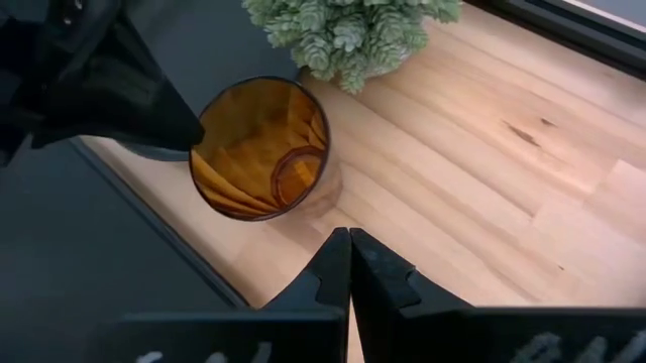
Which way along the image's horizontal axis does the plant at (353,38) need to go to meet the cup at (254,116)? Reply with left or right. Format: JSON
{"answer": "left"}
Image question: is the plant at (353,38) up or down from the cup at (254,116)? Format: JSON
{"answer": "up"}
Will the fingertips go beyond the cup at (254,116) if the gripper is pushed forward 6 cm? Format: JSON
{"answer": false}
